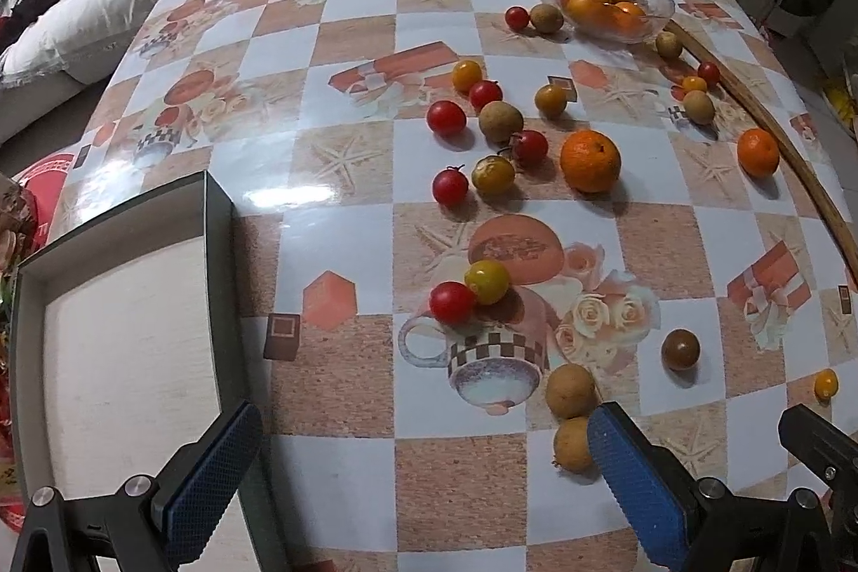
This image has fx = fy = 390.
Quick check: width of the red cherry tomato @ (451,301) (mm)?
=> I'd estimate 21 mm.
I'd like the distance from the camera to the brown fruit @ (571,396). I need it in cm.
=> About 16.5 cm from the camera.
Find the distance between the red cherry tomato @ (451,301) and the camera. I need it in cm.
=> Roughly 18.4 cm from the viewpoint.
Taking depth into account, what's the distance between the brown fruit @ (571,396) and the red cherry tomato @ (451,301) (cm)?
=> Straight line: 7.2 cm.
